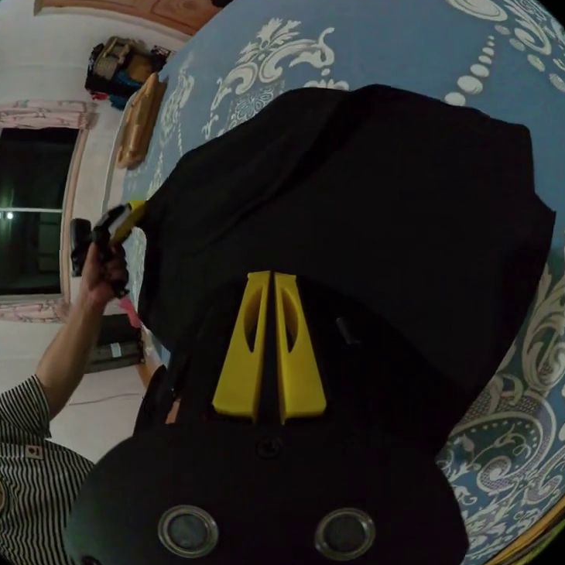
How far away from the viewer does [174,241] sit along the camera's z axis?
340mm

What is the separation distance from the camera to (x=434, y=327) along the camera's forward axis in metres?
0.12

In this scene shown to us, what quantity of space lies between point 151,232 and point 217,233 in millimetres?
248

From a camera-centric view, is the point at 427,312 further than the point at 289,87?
No

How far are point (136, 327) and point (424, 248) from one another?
3337mm

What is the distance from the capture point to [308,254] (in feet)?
0.57

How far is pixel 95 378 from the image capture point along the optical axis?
205.3cm

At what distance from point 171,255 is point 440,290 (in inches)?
14.87

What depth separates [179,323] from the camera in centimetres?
32.5

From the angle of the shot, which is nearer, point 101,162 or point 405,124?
point 405,124

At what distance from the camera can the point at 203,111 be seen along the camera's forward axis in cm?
31.7

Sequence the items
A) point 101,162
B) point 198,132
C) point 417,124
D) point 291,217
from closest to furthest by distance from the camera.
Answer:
point 417,124 → point 291,217 → point 198,132 → point 101,162

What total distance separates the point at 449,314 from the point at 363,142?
0.13 m

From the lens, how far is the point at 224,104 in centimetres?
27.1

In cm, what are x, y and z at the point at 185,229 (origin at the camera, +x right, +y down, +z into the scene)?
(-15.1, -8.3, 31.1)

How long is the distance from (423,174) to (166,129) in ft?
2.09

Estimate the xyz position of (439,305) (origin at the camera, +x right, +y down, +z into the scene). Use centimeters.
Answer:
(9.6, 1.4, 11.4)

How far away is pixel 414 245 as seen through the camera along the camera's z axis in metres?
0.12

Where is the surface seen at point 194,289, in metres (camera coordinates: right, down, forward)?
(-0.126, 0.009, 0.296)

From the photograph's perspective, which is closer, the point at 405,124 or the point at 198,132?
the point at 405,124

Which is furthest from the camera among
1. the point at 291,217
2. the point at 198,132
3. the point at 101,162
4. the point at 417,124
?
the point at 101,162

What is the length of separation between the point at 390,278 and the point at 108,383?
129.92 inches

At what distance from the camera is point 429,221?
11.5 cm
